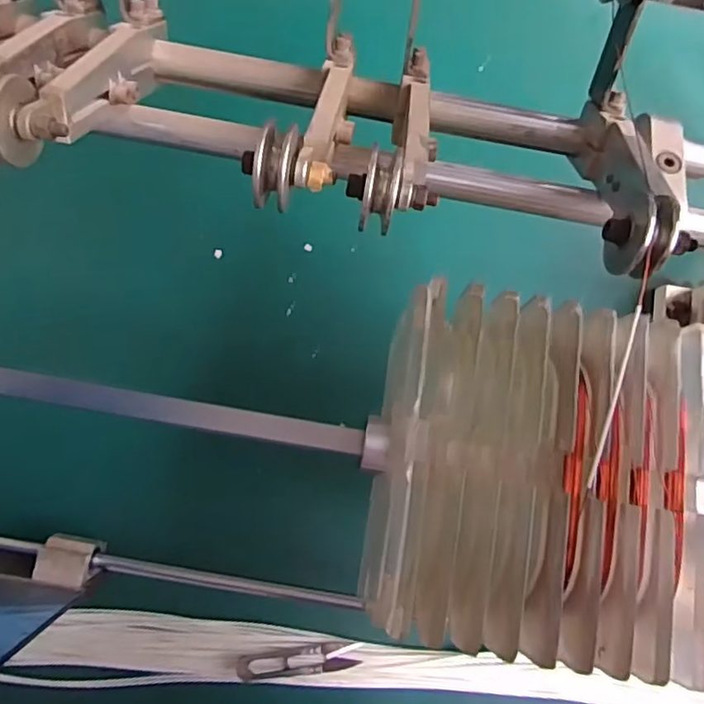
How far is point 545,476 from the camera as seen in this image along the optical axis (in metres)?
0.304

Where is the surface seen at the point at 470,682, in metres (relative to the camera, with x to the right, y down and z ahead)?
(0.102, 0.283, 0.478)

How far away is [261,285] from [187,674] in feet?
1.139

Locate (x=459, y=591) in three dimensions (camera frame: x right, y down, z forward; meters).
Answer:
(0.056, 0.125, 0.291)

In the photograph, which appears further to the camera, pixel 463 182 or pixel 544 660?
pixel 463 182

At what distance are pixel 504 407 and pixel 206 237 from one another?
33.4 cm

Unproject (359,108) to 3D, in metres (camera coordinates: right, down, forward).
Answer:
(0.005, -0.146, 0.333)

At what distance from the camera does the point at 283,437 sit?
13.37 inches

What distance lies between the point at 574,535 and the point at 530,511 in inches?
1.02

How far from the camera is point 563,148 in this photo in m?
0.339

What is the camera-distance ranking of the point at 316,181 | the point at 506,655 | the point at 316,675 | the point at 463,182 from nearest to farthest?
the point at 316,181 → the point at 506,655 → the point at 463,182 → the point at 316,675

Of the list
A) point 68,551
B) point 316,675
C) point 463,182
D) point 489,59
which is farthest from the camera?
point 489,59

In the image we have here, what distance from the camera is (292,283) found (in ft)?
1.713

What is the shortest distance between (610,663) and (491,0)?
0.552 metres

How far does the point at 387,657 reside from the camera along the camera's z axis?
47.6 cm

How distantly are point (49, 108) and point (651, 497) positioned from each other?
35.3cm

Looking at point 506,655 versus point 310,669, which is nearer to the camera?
point 506,655

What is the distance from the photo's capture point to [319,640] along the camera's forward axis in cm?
48.0

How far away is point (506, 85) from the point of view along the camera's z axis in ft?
1.823

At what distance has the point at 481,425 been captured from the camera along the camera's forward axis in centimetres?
31.1

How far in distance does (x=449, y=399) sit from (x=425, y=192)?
0.400 feet

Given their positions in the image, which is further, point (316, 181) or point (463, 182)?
point (463, 182)

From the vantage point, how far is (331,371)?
1.716 ft
